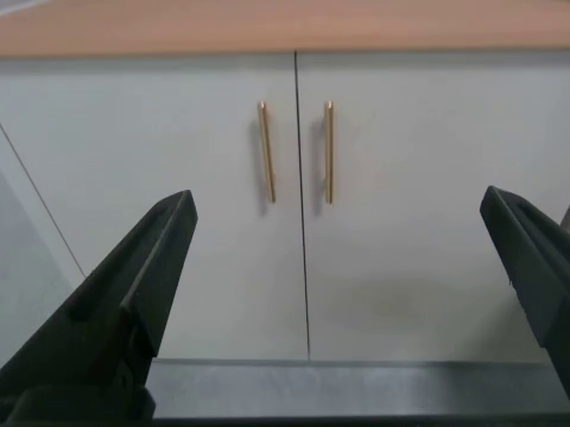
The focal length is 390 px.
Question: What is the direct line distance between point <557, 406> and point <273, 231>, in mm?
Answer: Around 802 mm.

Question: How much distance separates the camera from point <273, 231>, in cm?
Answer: Close to 63.3 cm.

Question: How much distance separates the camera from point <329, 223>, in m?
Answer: It's roughly 0.615 m from the lens.

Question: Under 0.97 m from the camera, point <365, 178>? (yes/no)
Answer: yes

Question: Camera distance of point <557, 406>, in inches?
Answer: It's roughly 32.9 in from the lens.

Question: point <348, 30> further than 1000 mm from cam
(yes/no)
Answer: no

